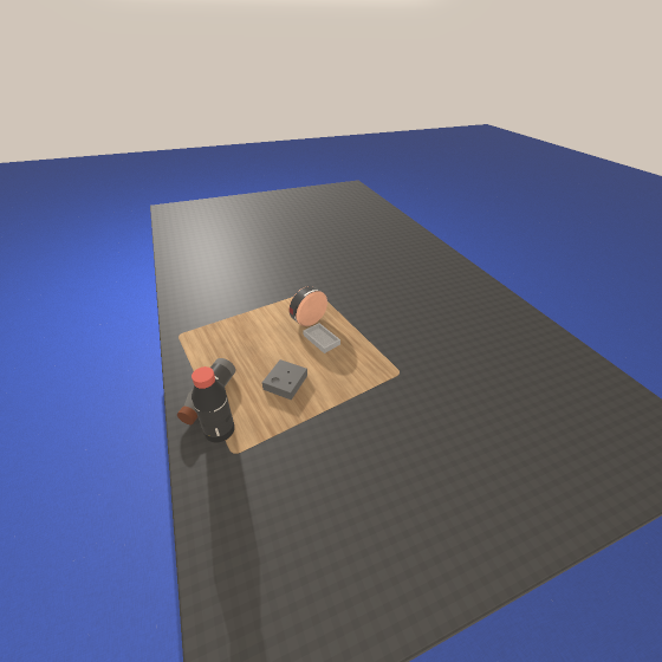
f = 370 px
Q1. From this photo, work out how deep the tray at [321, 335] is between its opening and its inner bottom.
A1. 1.1 centimeters

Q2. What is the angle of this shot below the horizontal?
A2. 40°

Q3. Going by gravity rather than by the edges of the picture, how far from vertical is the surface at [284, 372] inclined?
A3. 89°

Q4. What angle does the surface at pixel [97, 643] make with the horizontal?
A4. 0°

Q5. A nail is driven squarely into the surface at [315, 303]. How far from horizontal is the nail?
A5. 0°

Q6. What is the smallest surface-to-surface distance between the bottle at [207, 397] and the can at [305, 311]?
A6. 24.8 centimeters

